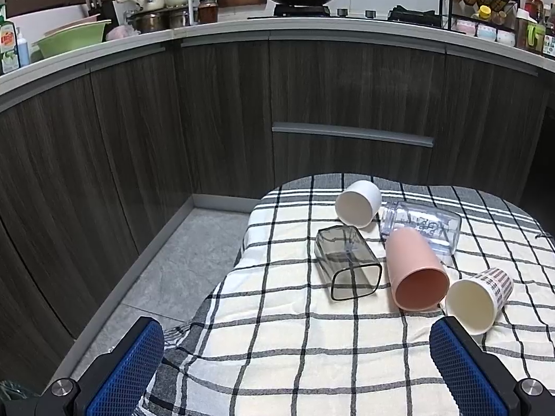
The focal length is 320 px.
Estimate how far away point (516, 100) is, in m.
0.88
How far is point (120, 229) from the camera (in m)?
0.96
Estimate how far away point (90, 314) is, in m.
0.83
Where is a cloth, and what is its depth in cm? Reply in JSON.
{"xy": [290, 398], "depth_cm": 29.9}
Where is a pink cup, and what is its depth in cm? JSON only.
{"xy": [419, 277], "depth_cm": 39.7}
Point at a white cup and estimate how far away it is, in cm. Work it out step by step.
Pixel: (357, 204)
Endpoints: (345, 189), (373, 218)
Apparent size = √((373 − 345)² + (218 − 189)²) = 40 px
Actual size ≈ 6.6 cm
Depth = focal length × actual size / apparent size = 320 × 6.6 / 40 = 52.8 cm
